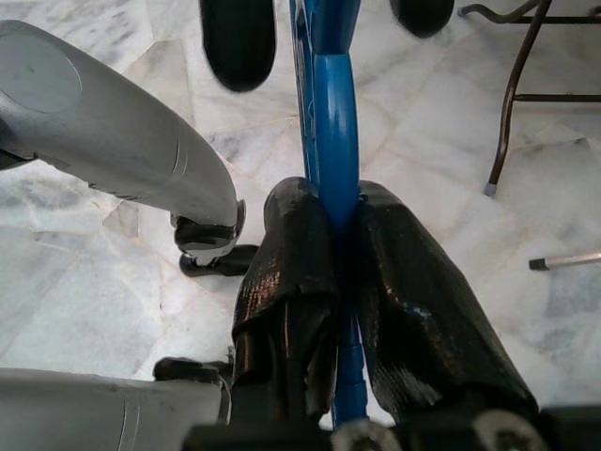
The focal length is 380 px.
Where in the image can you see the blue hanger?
(335,102)

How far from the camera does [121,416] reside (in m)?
0.268

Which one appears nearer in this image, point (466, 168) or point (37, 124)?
point (37, 124)

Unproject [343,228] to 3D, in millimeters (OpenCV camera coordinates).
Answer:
(8, 1, 77)

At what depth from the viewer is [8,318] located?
791 mm

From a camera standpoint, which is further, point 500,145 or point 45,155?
point 500,145

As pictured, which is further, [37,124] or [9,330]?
[9,330]

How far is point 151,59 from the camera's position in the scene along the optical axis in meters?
1.046

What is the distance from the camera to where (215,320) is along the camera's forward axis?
755 mm

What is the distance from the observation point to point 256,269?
0.067 meters

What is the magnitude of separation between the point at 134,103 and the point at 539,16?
92.0 centimetres

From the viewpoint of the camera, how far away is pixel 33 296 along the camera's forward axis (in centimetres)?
80.6

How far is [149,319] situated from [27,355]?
253 millimetres

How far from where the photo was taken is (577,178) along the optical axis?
0.935 metres

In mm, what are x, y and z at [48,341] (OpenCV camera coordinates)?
(-517, 241, 763)

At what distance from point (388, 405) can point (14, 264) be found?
1.021 meters

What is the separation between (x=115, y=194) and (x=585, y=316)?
0.912m

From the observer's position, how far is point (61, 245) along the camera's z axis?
0.852 m
